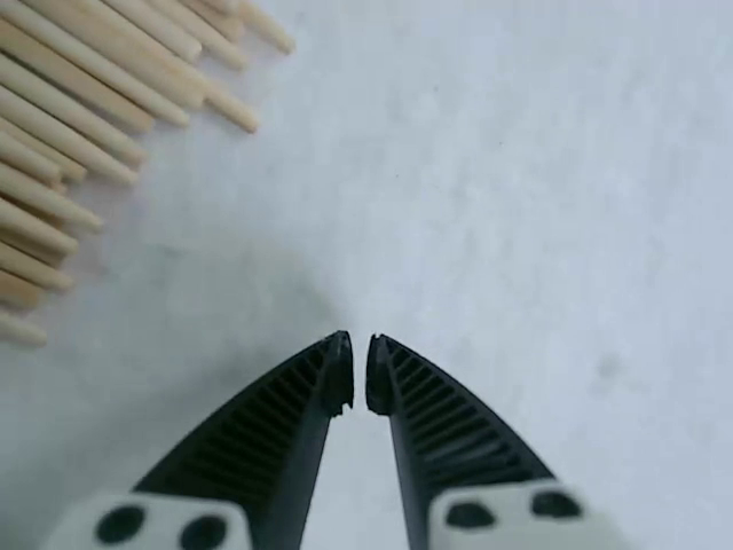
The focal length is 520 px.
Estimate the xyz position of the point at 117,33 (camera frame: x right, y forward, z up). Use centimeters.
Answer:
(-5.5, 11.9, 5.3)

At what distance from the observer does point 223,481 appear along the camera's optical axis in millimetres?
82

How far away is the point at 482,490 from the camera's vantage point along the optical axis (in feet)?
0.250

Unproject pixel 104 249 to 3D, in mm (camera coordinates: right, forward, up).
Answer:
(-62, 126, 4)

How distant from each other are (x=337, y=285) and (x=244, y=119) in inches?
1.97

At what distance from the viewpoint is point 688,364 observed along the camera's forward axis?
18.7cm

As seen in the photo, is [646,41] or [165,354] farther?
[646,41]

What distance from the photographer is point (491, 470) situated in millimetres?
83

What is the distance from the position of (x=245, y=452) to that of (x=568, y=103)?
0.147 m

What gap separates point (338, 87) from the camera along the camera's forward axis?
5.71 inches

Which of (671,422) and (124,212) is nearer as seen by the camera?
(124,212)

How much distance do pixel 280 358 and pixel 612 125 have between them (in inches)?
5.29

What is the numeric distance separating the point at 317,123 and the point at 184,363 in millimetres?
73

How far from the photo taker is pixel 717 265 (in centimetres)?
19.2

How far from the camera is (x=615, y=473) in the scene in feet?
0.583

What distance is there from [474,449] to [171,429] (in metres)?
0.081

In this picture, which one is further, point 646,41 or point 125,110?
point 646,41

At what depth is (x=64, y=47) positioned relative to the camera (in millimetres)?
116

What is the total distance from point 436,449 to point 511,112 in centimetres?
11.5

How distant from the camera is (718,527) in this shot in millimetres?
194

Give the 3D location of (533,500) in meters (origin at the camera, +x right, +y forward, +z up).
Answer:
(0.025, 0.076, -0.034)
